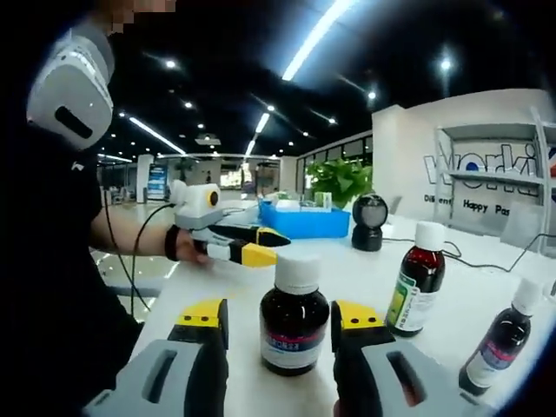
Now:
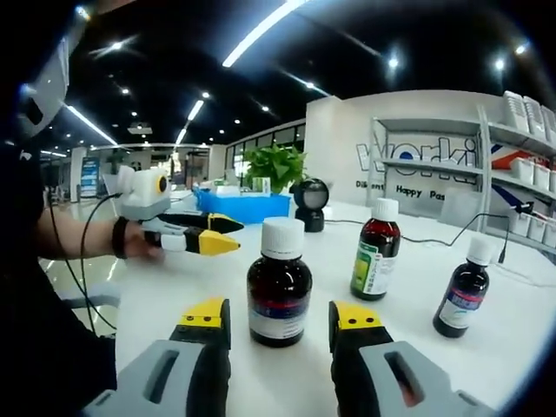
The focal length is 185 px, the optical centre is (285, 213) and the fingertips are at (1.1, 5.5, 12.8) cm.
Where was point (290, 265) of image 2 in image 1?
[304, 300]
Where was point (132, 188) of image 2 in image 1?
[185, 200]
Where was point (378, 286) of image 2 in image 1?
[411, 322]
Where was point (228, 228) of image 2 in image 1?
[275, 242]
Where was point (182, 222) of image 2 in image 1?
[230, 234]
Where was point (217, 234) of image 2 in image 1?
[260, 247]
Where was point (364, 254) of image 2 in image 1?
[402, 285]
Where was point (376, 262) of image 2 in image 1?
[412, 297]
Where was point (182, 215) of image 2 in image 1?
[232, 227]
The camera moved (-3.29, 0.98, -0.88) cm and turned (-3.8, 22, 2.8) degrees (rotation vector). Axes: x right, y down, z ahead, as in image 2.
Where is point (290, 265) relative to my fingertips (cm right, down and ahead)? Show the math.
In image 1: (304, 300)
Lens distortion: small
Without the rotation = (304, 300) rotated by (3.8, -22, -2.8) degrees = (236, 288)
Parallax in x = 236 - 290 = -54 px
Pixels from centre = 236 - 285 = -49 px
Depth = (focal length · move right - pixels from centre · move ahead) / parallax = (185 · (-3.29) - (-49) · (-0.88)) / (-54) = (-608.65 - 43.12) / (-54) = -651.77 / (-54) = 12.1 cm
Right of the camera = (x - centre x) · depth / focal length = (290 - 285) · 12.1 / 185 = 0.3 cm
Down from the camera = (y - centre y) · depth / focal length = (265 - 213) · 12.1 / 185 = 3.4 cm
Offset = (right, down, depth) - fingertips = (0.3, 3.4, 12.1) - (1.1, 5.5, 12.8) = (-0.8, -2.1, -0.7) cm
Would the fingertips close on that exact spot? no
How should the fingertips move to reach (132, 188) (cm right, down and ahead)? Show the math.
In image 1: (185, 200)
Lens distortion: too large to triangulate
Depth by eye ≈ 18.7 cm
Right of the camera ≈ -21.1 cm
Down from the camera ≈ -3.6 cm
Offset = (right, down, depth) - fingertips = (-21.1, -3.6, 18.7) - (1.1, 5.5, 12.8) = (-22.2, -9.1, 5.9) cm
Would the fingertips close on that exact spot? no
